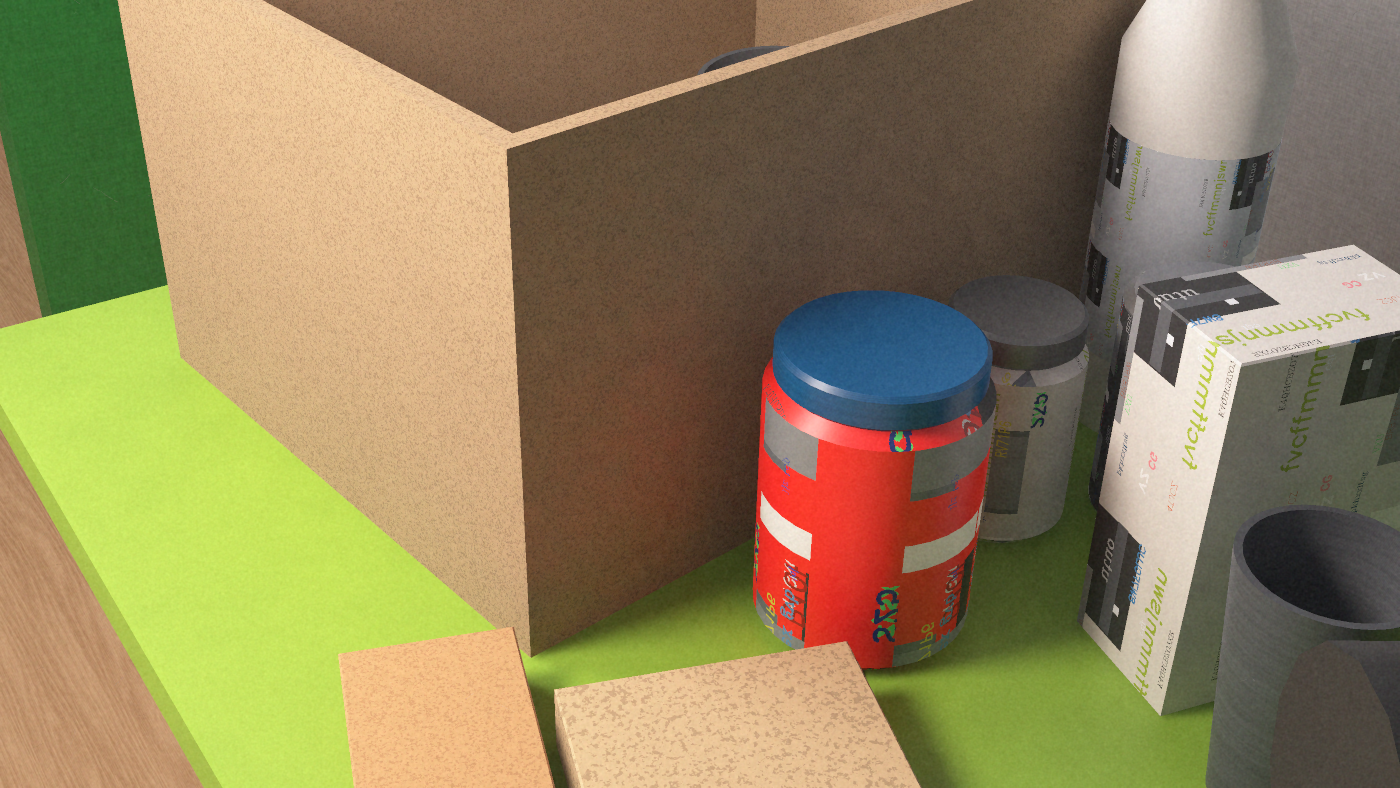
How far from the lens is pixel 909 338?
62.0cm

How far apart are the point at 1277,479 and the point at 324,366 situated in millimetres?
391

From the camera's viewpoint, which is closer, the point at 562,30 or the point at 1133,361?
the point at 1133,361

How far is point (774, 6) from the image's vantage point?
99.3 cm

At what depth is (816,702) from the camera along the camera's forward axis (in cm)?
59.8

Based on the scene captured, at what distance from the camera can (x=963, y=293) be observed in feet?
2.297

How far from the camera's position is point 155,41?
0.728m

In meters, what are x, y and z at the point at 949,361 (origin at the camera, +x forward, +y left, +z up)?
(0.607, -0.092, 0.012)

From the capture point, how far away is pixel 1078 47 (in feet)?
2.416

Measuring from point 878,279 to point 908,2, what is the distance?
0.265 m

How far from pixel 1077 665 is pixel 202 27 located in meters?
0.444

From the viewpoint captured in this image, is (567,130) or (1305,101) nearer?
(567,130)

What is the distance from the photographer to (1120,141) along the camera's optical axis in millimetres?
735

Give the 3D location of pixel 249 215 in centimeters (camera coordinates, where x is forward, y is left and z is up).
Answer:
(71.6, 19.6, 7.8)

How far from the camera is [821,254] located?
675 mm

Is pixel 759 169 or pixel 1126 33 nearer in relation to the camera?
pixel 759 169

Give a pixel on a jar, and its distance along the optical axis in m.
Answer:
[1028, 398], 0.679 m

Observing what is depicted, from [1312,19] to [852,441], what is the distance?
2.003 feet
